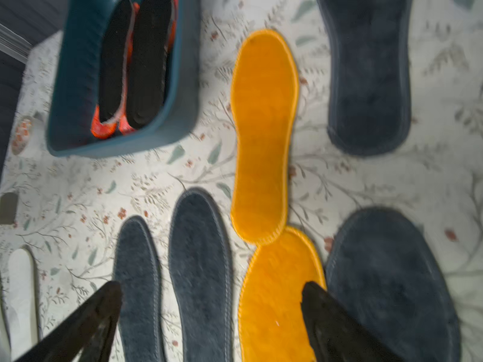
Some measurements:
**Question:** In a selfie-style mirrored version of this photo, is the black insole at pixel (x=146, y=80) on the left side?
A: yes
B: no
**Answer:** B

**Question:** If you scanned the image starting at its left edge, which would you reach last, the orange-yellow insole at pixel (x=265, y=80) or the black insole at pixel (x=146, y=80)?
A: the orange-yellow insole
B: the black insole
**Answer:** A

